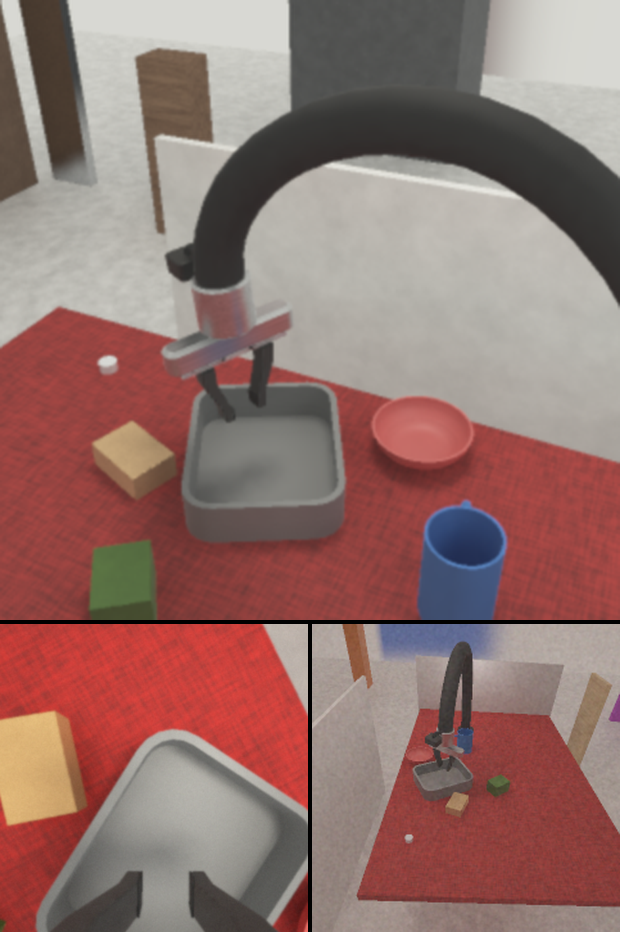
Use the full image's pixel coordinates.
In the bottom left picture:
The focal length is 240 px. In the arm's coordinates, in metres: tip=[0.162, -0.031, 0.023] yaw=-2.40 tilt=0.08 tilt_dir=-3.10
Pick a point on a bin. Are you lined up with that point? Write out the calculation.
Bin: pixel (177, 839)
Where the gripper would land: (160, 843)
Gap right in the image ≈ 0.017 m
Gap up in the image ≈ 0.004 m
Image right, in the arm's axes = (cos(yaw), sin(yaw)) = (cos(-2.40), sin(-2.40)) = (-0.737, -0.675)
Image up, in the arm's axes = (-sin(yaw), cos(yaw)) = (0.675, -0.737)
Move = gap right × image right + gap up × image up = 0.017 × (-0.737, -0.675) + 0.004 × (0.675, -0.737) = (-0.010, -0.014) m
Target = tip + move = (0.162, -0.031) + (-0.010, -0.014) = (0.152, -0.045) m
Length of the move = √((-0.010)² + (-0.014)²) = 0.017 m
Lined up (within 0.02 m)? 0.017 < 0.02, so yes
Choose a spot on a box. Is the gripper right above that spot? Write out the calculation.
Box: pixel (35, 766)
Where the gripper would land: (160, 843)
Gap right in the image ≈ -0.105 m
Gap up in the image ≈ 0.076 m
Image right, in the arm's axes = (cos(yaw), sin(yaw)) = (cos(-2.40), sin(-2.40)) = (-0.737, -0.675)
Image up, in the arm's axes = (-sin(yaw), cos(yaw)) = (0.675, -0.737)
Move = gap right × image right + gap up × image up = -0.105 × (-0.737, -0.675) + 0.076 × (0.675, -0.737) = (0.129, 0.015) m
Target = tip + move = (0.162, -0.031) + (0.129, 0.015) = (0.291, -0.016) m
Length of the move = √(0.129² + 0.015²) = 0.130 m
Lined up (within 0.02 m)? 0.130 ≥ 0.02, so no
